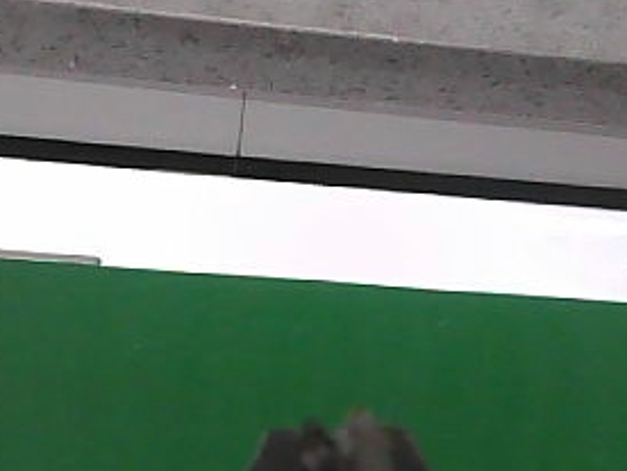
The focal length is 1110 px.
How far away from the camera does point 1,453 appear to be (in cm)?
35.6

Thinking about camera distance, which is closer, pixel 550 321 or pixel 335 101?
pixel 550 321

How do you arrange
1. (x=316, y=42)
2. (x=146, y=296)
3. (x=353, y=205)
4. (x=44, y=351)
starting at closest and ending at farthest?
(x=44, y=351)
(x=146, y=296)
(x=316, y=42)
(x=353, y=205)

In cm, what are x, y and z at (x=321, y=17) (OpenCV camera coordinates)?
(0.4, -11.3, 57.9)

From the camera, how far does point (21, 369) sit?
38.7 cm

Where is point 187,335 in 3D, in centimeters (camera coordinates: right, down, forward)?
(-4.7, 3.7, 41.2)

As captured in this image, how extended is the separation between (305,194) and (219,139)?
0.057 meters

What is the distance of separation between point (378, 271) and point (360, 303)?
0.430 ft

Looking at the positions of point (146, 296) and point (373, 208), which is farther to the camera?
point (373, 208)

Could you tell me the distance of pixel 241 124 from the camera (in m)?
0.614

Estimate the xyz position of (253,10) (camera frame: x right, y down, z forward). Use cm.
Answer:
(-3.1, -11.6, 57.6)

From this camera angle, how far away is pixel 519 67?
57.9cm

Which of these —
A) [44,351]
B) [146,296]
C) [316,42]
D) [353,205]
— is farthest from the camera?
[353,205]

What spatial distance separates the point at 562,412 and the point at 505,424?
24mm

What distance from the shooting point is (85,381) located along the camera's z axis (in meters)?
0.387

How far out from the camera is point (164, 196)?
59.9cm

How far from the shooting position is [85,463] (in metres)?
0.357

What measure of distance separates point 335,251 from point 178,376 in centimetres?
19.7

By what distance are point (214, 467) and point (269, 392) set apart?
0.040m

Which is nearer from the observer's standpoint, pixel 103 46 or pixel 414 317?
pixel 414 317

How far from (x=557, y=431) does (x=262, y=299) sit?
12.2 centimetres

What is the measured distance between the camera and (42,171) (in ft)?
1.984

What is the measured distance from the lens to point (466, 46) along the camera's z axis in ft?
1.882
